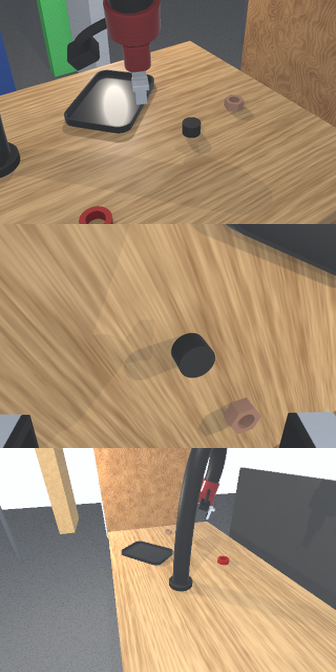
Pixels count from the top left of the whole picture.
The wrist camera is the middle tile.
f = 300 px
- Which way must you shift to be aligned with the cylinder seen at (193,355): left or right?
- Right!
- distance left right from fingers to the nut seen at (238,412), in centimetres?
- For the nut seen at (238,412): 9.6 centimetres to the right.
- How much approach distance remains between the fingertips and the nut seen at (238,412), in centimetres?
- Roughly 21.3 centimetres.
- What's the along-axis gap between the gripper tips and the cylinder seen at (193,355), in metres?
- 0.181 metres along the approach axis.
